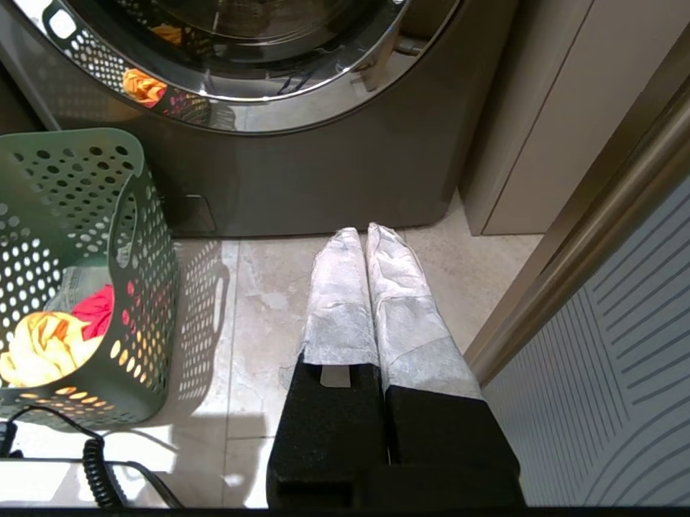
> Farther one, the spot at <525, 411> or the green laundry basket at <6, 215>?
the green laundry basket at <6, 215>
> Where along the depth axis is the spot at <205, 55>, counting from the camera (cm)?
63.4 centimeters
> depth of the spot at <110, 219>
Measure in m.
0.808 meters
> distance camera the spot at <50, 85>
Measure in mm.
615 millimeters
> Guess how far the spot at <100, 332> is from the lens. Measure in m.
0.699 meters
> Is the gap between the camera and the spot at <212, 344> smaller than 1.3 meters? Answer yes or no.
yes
